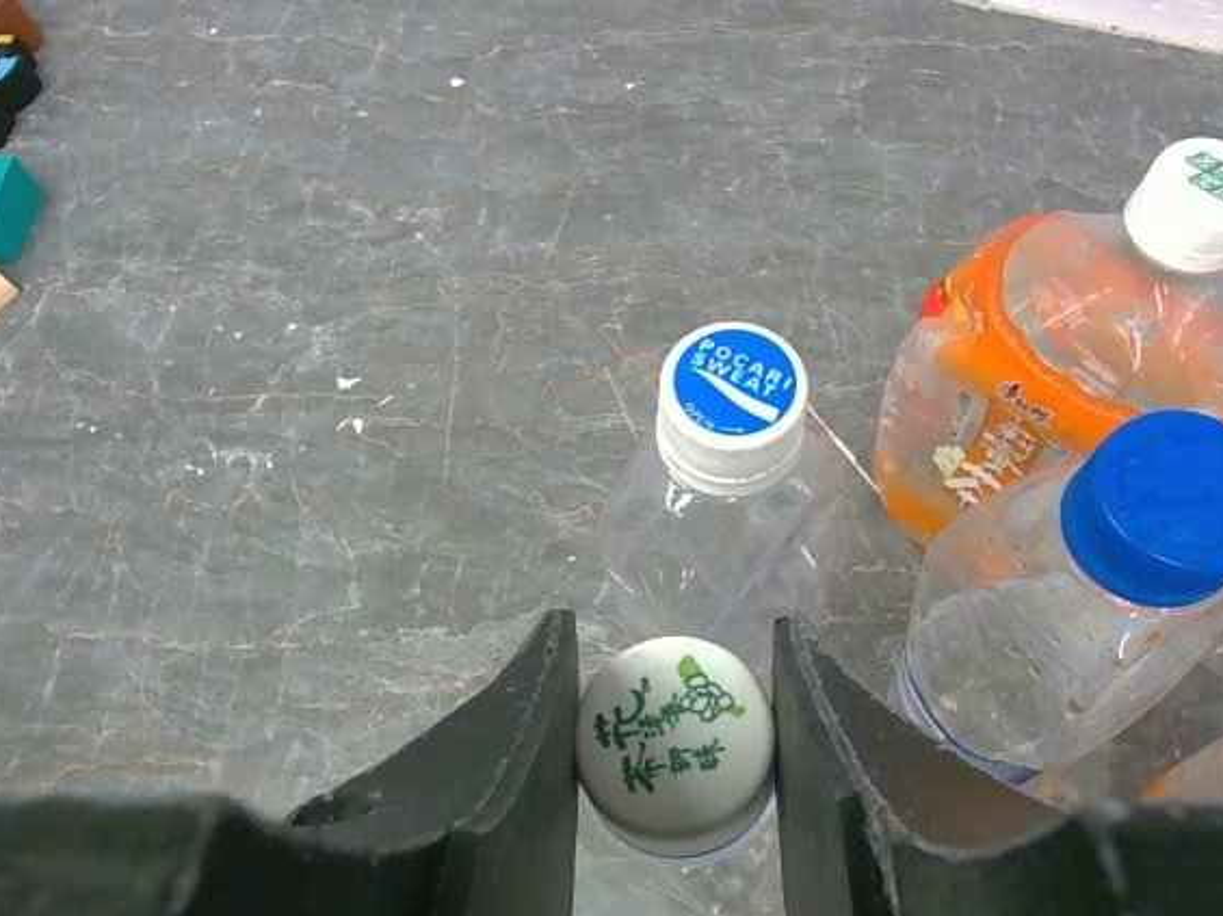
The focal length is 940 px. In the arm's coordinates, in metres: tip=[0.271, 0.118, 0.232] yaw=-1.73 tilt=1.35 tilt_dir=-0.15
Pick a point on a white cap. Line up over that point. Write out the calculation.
White cap: pixel (674, 720)
Going straight down, the gripper lands at: (703, 836)
Error right in the image: about -0.001 m
Error up in the image: about -0.017 m (measured in the arm's xy plane; from this camera angle, the point appears above the landing spot)
Image right, in the arm's axes = (cos(yaw), sin(yaw)) = (cos(-1.73), sin(-1.73)) = (-0.159, -0.987)
Image up, in the arm's axes = (-sin(yaw), cos(yaw)) = (0.987, -0.159)
Move = error right * image right + error up * image up = -0.001 * (-0.159, -0.987) + (-0.017) * (0.987, -0.159) = (-0.017, 0.004) m
New position = tip + move = (0.271, 0.118) + (-0.017, 0.004) = (0.254, 0.122) m
Distance to move = sqrt((-0.017)^2 + 0.004^2) = 0.017 m
Lined up before moving (within 0.02 m)? 0.017 < 0.02, so yes
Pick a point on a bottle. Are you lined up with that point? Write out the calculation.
Bottle: pixel (1083, 330)
Going straight down, the gripper lands at: (703, 836)
Error right in the image: about 0.109 m
Error up in the image: about 0.113 m
Image right, in the arm's axes = (cos(yaw), sin(yaw)) = (cos(-1.73), sin(-1.73)) = (-0.159, -0.987)
Image up, in the arm's axes = (-sin(yaw), cos(yaw)) = (0.987, -0.159)
Move = error right * image right + error up * image up = 0.109 * (-0.159, -0.987) + 0.113 * (0.987, -0.159) = (0.094, -0.126) m
New position = tip + move = (0.271, 0.118) + (0.094, -0.126) = (0.365, -0.008) m
Distance to move = sqrt(0.094^2 + (-0.126)^2) = 0.157 m
Lined up (within 0.02 m)? 0.157 >= 0.02, so no
